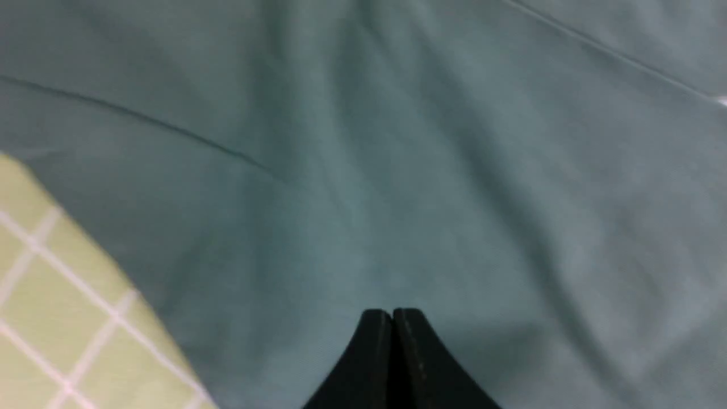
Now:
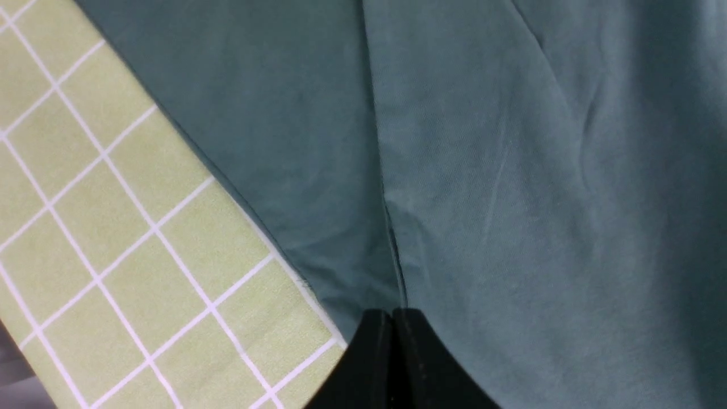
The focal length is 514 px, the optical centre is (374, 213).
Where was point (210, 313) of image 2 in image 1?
[118, 328]
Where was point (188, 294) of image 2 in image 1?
[90, 313]
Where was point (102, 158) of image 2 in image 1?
out of view
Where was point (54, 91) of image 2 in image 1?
out of view
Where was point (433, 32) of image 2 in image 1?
out of view
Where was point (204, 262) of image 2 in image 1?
[100, 275]
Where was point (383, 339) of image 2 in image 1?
on the gripper
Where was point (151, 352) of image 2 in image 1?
[65, 383]
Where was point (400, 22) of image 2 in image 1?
out of view
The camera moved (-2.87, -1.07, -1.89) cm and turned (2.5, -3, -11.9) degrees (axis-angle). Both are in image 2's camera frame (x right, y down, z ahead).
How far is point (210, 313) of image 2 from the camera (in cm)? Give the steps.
In image 1: (118, 328)
Lens distortion: small
With the camera's turn undone = (118, 328) rotated by (-2.5, 3, 11.9) degrees = (129, 297)
Shift in x = 129 - 210 = -81 px
Pixels from centre = 129 - 374 = -245 px
Depth = (focal length × move right - pixels from centre × move ahead) / shift = (514 × (-2.87) - (-245) × (-1.89)) / (-81) = (-1475.18 - 463.05) / (-81) = -1938.23 / (-81) = 23.9 cm
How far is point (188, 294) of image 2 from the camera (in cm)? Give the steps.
In image 1: (90, 313)
Lens distortion: small
With the camera's turn undone = (90, 313) rotated by (-2.5, 3, 11.9) degrees = (106, 276)
Shift in x = 106 - 188 = -82 px
Pixels from centre = 106 - 374 = -268 px
Depth = (focal length × move right - pixels from centre × move ahead) / shift = (514 × (-2.87) - (-268) × (-1.89)) / (-82) = (-1475.18 - 506.52) / (-82) = -1981.7 / (-82) = 24.2 cm
